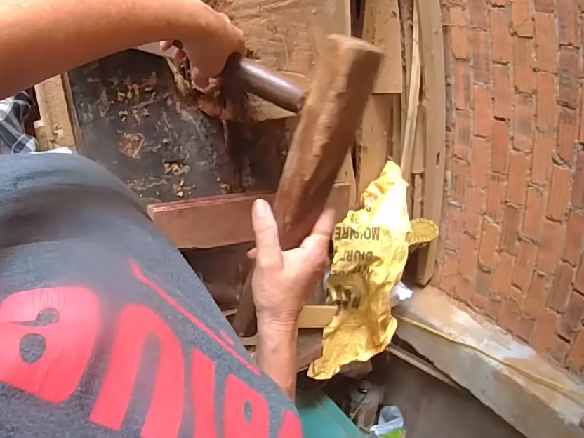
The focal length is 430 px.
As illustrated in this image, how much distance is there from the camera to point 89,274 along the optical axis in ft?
0.558

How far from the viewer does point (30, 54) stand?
0.630 ft

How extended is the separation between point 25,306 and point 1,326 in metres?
0.027

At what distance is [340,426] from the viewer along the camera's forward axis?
170.0cm

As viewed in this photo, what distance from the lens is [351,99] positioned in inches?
13.60

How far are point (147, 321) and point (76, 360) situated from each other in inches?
1.76

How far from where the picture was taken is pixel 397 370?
211.7 centimetres

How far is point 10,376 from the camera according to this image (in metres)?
0.114

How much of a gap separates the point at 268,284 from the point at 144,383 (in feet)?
0.779

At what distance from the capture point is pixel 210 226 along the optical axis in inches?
24.99

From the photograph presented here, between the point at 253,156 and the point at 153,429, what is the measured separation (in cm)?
56.9

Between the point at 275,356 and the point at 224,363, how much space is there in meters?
0.197

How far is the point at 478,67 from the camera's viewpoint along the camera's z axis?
4.336ft

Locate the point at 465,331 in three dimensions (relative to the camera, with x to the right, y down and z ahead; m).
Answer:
(0.715, 0.441, 1.592)

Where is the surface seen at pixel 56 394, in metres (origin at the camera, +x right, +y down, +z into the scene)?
(-0.078, 0.065, 0.128)

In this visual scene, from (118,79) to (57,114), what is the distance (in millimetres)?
115

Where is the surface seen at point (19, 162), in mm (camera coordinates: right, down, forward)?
(-229, -47, 312)

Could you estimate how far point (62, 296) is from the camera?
0.156m
